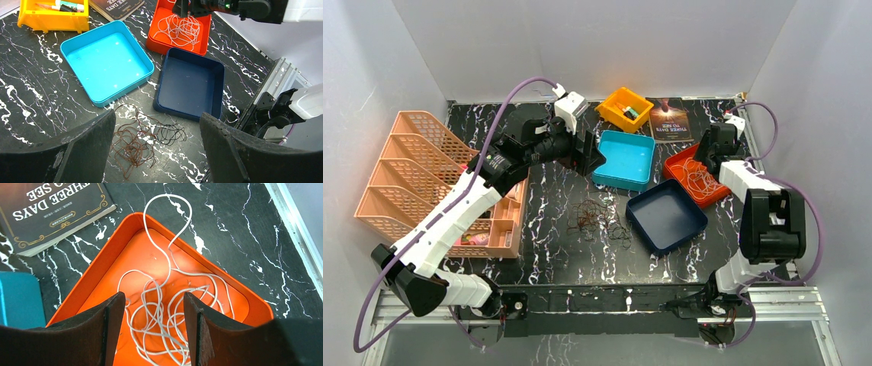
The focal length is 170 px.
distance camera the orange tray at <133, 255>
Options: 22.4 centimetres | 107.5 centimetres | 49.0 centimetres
22.4 centimetres
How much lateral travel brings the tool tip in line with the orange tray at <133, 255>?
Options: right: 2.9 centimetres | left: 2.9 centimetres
left: 2.9 centimetres
